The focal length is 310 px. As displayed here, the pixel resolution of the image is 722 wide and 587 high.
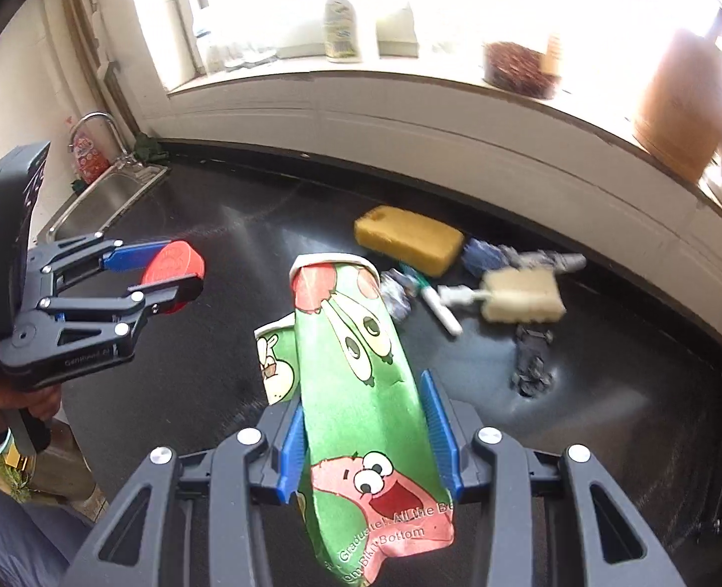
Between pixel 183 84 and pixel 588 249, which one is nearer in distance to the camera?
pixel 588 249

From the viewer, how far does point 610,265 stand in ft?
0.818

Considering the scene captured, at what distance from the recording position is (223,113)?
442 millimetres

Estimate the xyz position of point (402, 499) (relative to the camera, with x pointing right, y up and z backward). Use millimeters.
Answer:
(13, -69, -85)

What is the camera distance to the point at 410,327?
0.932 feet

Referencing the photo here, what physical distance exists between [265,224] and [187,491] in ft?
1.236

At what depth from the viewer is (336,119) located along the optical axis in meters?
0.346

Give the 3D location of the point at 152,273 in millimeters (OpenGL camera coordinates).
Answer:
(-151, 16, -183)

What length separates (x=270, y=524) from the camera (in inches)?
7.50

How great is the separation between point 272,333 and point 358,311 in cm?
4.8

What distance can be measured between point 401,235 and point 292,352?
20.0cm

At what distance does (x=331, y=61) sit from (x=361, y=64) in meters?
0.058

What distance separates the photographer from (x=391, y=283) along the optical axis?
0.277 m

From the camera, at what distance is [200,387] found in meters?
0.269

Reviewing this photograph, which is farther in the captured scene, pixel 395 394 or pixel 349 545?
pixel 395 394

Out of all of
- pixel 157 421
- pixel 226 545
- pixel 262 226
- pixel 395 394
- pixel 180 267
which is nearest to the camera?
pixel 226 545

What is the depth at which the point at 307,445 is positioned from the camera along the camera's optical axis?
0.305 ft
